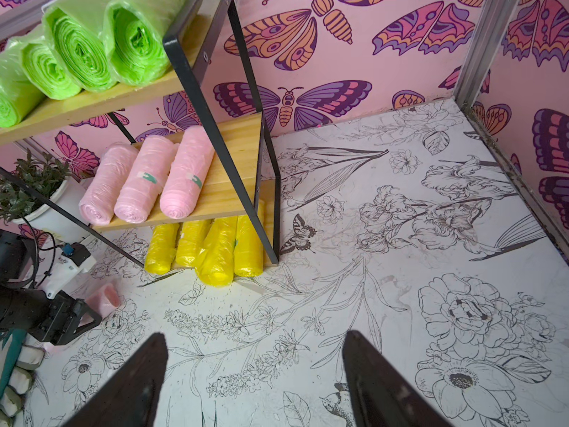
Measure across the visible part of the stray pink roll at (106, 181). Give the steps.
True span ≈ 14.0 cm
Edge pixels: (90, 222), (123, 142)
Span in pixels = sqrt((123 - 90)^2 + (222 - 142)^2) = 87 px
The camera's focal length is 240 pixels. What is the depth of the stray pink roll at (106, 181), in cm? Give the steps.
Depth = focal length * true span / span in pixels = 240 * 14.0 / 87 = 38.6 cm
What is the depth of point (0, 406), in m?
0.453
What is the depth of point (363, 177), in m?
0.502
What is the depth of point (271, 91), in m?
0.600
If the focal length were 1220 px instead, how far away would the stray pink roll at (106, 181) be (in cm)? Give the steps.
Depth = focal length * true span / span in pixels = 1220 * 14.0 / 87 = 196.3 cm
